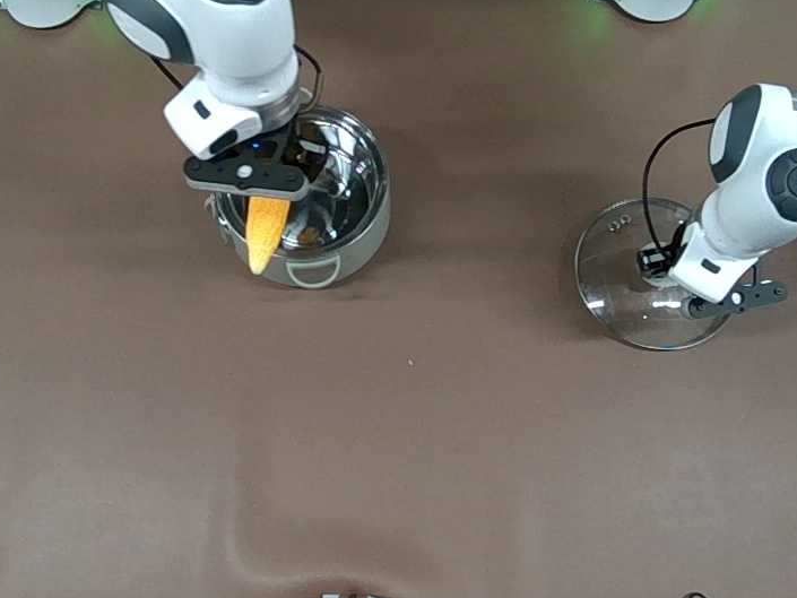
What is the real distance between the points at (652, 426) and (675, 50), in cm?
62.1
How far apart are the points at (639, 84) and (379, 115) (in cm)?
42.7
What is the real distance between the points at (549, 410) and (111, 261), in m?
0.679
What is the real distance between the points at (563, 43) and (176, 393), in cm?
84.1
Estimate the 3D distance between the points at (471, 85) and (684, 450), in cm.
63.5
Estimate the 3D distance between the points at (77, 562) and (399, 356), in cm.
51.1
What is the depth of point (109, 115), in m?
1.217
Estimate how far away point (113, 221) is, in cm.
115.4
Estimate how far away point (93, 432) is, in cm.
104.4
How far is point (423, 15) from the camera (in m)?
1.264
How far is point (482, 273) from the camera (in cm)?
110.7
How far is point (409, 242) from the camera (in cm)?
112.8
